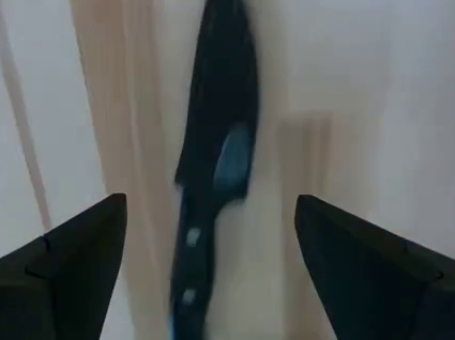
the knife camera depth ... 6 inches
